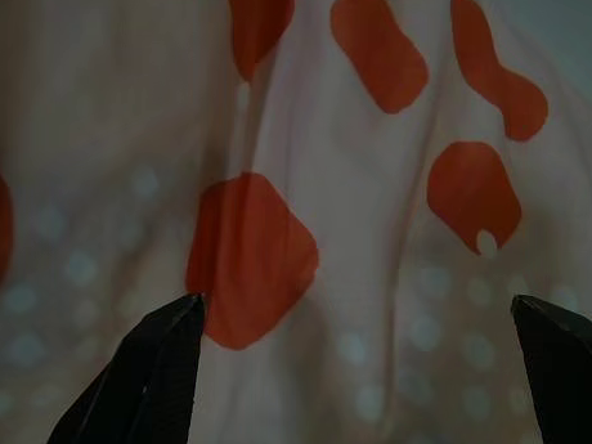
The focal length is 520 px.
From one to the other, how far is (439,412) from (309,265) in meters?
0.071

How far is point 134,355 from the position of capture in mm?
81

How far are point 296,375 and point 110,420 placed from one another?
10.6 centimetres

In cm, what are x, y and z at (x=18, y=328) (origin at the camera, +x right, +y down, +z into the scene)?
(-8.3, 3.2, 15.9)

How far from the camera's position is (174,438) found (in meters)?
0.090

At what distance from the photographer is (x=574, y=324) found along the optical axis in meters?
0.089

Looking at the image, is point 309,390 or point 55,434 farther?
point 309,390

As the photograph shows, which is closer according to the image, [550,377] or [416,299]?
[550,377]

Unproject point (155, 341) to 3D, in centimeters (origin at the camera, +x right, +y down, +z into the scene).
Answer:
(-2.3, 1.9, 8.5)

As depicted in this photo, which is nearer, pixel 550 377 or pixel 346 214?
pixel 550 377

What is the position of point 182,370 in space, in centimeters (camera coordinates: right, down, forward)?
(-2.1, 2.7, 9.5)

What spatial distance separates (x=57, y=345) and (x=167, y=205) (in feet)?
0.181

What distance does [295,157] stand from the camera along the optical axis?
173 mm

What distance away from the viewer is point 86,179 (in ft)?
0.519

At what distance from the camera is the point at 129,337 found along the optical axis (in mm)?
89

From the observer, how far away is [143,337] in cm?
8.7

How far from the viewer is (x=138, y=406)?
0.073 metres

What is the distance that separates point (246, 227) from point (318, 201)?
2.5 centimetres

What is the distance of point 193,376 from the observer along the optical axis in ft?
0.346

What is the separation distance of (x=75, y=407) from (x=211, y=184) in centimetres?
10.7
